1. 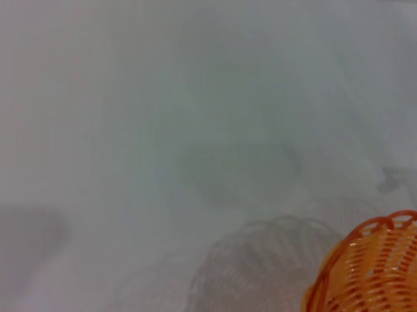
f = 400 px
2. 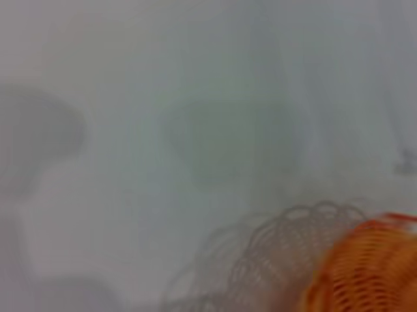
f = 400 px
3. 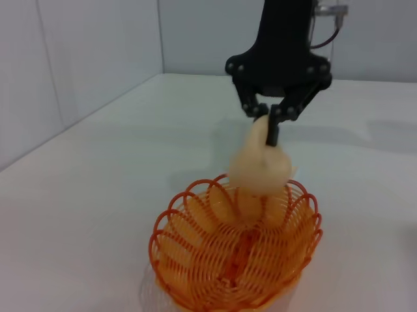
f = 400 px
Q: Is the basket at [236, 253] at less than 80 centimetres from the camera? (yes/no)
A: Yes
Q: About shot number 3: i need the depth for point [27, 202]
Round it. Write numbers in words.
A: Forty-six centimetres
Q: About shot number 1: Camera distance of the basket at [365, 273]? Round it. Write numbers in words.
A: Thirty-one centimetres
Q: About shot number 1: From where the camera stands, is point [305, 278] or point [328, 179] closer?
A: Point [305, 278]
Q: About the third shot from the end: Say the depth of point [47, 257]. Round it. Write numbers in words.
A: Twenty-two centimetres
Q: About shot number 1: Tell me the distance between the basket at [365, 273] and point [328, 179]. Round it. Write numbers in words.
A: Nine centimetres
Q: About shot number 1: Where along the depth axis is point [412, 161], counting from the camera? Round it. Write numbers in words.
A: Forty-three centimetres
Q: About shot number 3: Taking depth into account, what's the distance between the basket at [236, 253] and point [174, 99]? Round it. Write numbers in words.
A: Forty-seven centimetres
